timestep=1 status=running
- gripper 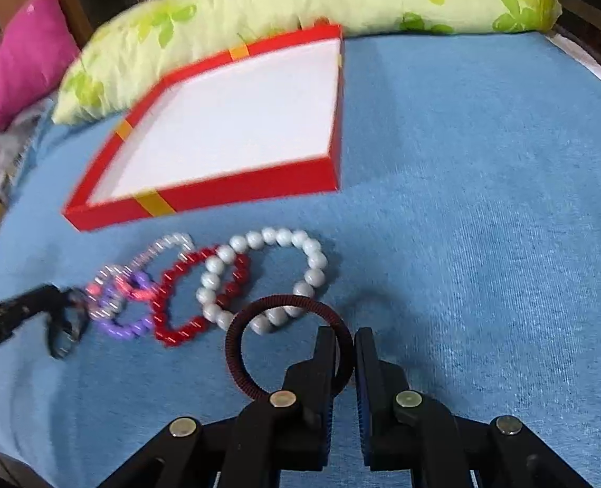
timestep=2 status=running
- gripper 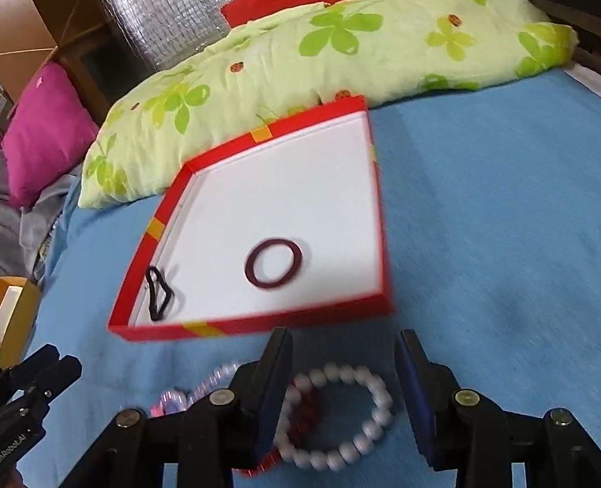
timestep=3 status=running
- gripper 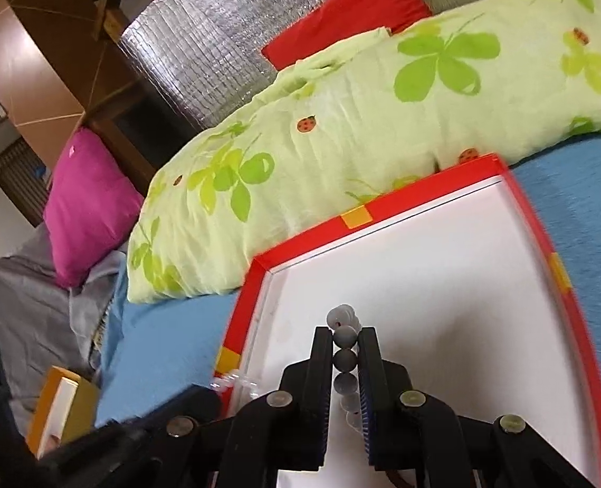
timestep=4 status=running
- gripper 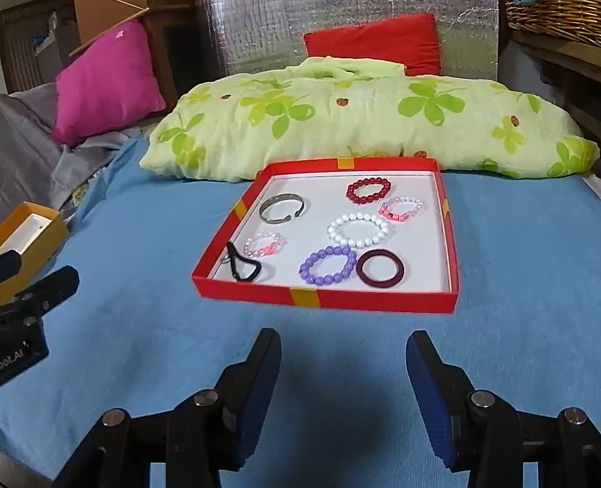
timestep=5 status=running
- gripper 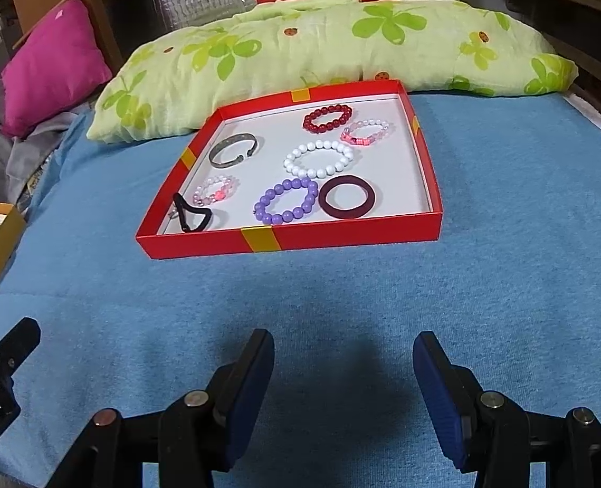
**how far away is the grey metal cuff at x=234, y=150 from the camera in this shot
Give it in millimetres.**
388

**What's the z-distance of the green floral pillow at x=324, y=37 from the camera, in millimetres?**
372

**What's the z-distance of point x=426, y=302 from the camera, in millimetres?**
201

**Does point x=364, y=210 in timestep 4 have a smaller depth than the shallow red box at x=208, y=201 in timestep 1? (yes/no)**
no

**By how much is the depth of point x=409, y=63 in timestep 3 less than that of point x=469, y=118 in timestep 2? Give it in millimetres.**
59

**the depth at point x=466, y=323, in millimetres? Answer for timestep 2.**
170

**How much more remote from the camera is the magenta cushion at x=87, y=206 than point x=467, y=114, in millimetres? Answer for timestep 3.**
504

